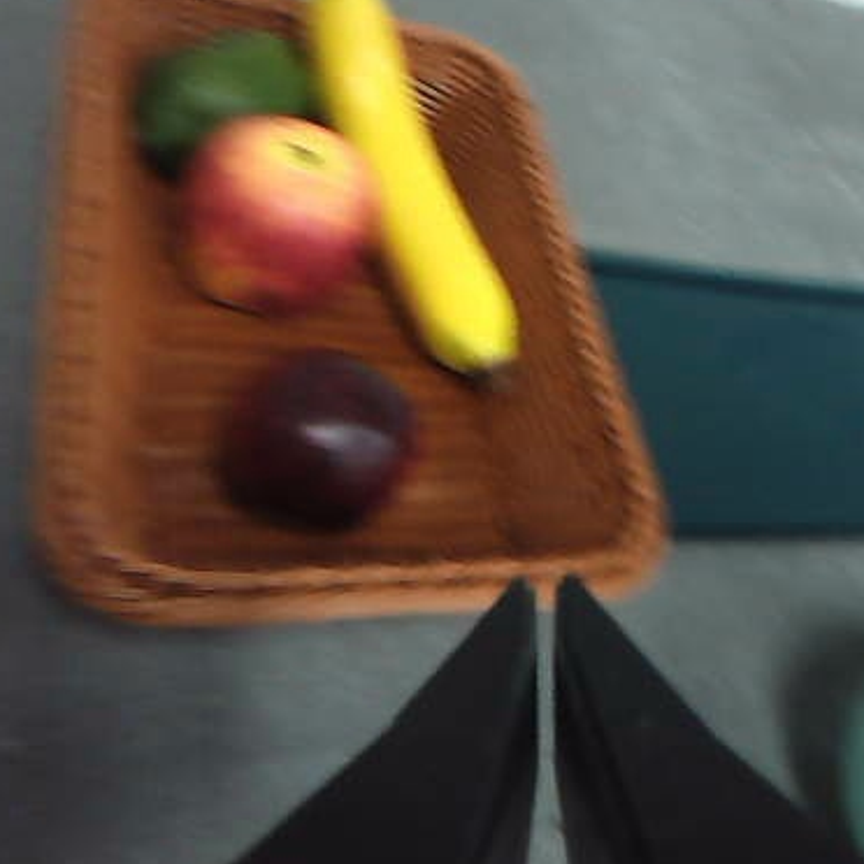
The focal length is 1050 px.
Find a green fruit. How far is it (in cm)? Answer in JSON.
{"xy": [217, 87], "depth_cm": 40.7}
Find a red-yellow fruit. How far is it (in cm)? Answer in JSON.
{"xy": [270, 214], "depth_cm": 36.6}
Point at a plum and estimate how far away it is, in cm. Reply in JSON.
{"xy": [324, 442], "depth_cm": 32.2}
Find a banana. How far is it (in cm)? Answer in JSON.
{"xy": [402, 182], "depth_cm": 42.8}
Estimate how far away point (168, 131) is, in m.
0.405
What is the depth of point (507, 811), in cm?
9.5
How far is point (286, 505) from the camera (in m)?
0.327
